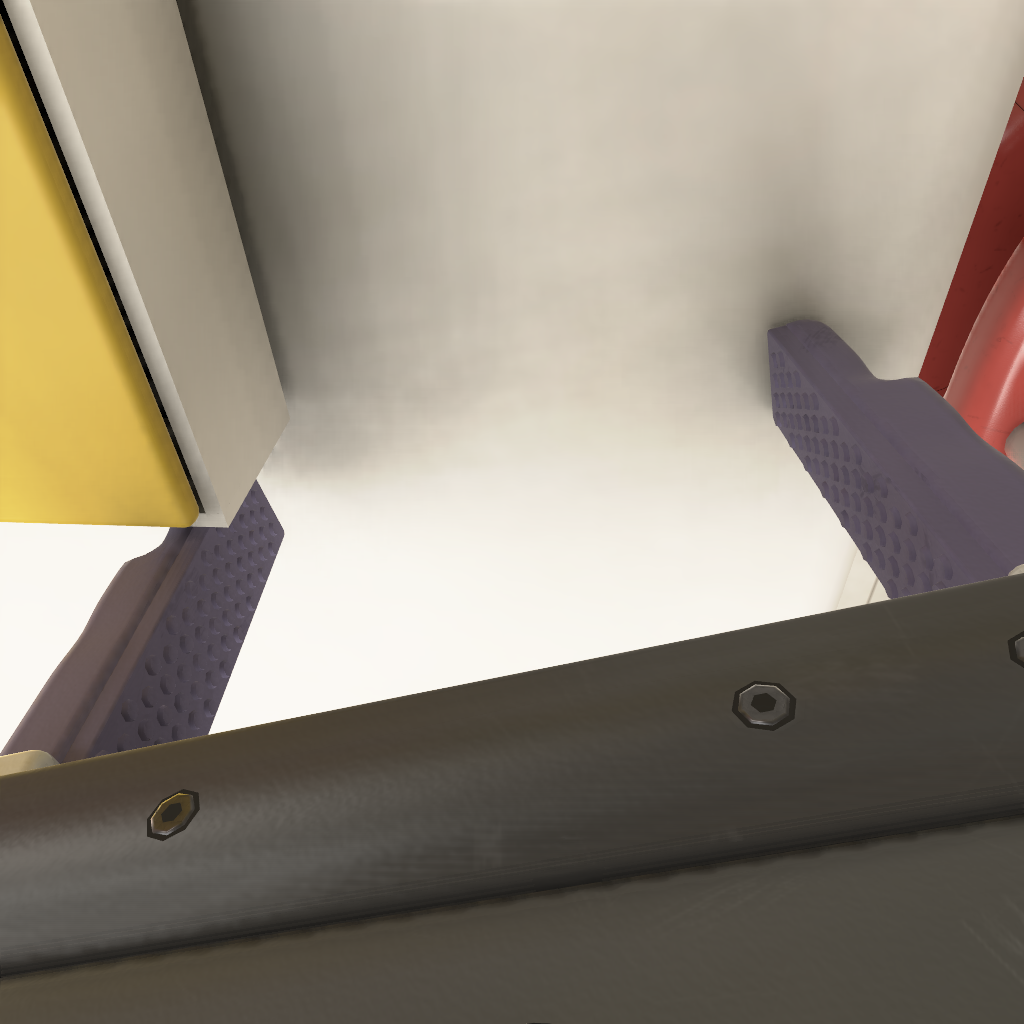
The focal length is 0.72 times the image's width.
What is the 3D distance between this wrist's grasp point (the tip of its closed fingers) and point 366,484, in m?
0.04

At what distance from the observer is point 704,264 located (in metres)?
0.13

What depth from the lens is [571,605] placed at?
19.4cm

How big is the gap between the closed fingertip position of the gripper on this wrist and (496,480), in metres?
0.02

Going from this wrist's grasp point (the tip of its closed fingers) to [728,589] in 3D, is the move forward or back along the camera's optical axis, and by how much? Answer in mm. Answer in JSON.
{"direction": "forward", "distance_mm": 33}

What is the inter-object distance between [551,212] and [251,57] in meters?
0.05

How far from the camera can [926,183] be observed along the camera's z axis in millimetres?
122

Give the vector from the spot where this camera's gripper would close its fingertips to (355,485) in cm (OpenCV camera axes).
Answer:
(-3.5, 0.9, 2.2)

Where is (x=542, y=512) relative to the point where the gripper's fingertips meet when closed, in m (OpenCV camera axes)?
(0.008, 0.015, 0.023)

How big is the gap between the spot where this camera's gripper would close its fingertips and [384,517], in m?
0.04

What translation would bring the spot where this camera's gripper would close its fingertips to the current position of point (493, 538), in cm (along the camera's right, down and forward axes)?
(-0.3, 2.1, 2.9)

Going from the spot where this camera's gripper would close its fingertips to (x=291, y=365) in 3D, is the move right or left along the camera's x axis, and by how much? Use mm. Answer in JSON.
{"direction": "left", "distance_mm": 45}

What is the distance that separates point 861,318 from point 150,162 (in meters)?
0.12

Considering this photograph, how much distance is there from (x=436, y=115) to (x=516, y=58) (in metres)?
0.01

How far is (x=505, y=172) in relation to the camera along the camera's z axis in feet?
0.42

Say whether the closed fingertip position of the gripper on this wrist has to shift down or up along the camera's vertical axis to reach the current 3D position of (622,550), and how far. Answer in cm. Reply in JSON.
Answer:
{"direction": "down", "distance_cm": 2.4}

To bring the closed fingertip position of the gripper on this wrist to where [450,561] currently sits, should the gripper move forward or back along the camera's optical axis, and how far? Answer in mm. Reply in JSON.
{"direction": "forward", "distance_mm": 36}

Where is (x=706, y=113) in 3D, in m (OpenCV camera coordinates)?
(0.031, -0.063, 0.118)

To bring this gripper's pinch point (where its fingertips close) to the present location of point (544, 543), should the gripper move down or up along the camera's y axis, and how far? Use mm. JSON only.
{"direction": "down", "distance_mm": 22}

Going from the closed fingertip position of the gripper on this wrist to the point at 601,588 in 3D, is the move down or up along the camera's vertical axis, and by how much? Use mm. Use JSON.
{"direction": "down", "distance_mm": 34}
